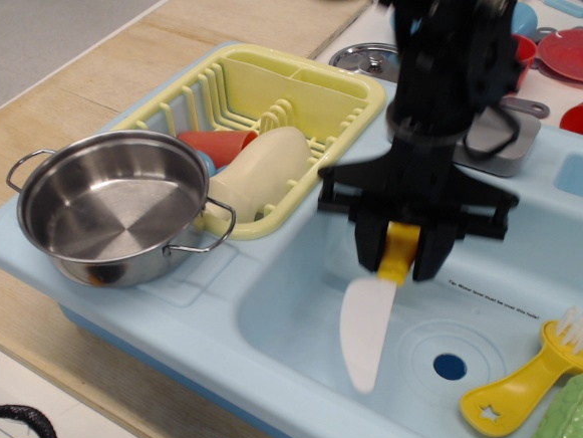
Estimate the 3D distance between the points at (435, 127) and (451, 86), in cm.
2.1
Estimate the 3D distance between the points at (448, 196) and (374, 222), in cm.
4.1
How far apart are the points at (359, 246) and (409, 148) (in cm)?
7.5
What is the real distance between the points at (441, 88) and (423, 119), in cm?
2.0
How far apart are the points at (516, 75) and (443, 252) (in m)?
0.102
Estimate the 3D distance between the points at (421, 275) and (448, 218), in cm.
4.4
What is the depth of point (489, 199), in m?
0.314
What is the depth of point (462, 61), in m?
0.259
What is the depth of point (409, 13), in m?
0.209
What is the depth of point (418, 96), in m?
0.276
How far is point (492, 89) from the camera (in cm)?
26.8
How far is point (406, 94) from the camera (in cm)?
28.2
